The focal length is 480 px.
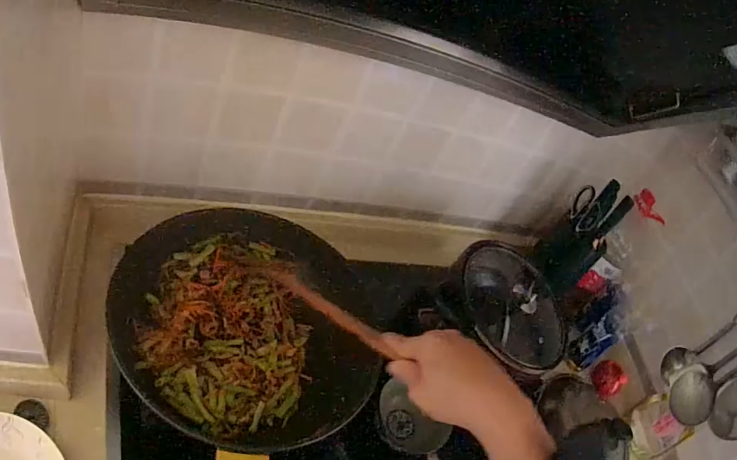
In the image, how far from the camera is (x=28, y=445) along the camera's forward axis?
40.3 cm

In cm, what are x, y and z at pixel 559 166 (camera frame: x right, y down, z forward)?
(39.5, -13.0, 91.8)

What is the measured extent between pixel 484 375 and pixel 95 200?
0.608 m

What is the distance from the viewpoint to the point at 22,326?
1.254 ft

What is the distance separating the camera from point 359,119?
0.741m

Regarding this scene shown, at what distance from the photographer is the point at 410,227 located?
0.925 meters

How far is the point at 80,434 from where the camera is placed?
0.465 metres

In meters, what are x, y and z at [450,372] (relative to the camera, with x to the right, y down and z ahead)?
(0.064, 0.103, 0.343)

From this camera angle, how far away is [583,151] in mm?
878

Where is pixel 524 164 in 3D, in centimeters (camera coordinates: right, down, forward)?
(31.4, -13.0, 91.2)

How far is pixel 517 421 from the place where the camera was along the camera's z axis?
1.041ft

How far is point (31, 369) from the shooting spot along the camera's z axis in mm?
437

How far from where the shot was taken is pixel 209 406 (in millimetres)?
469
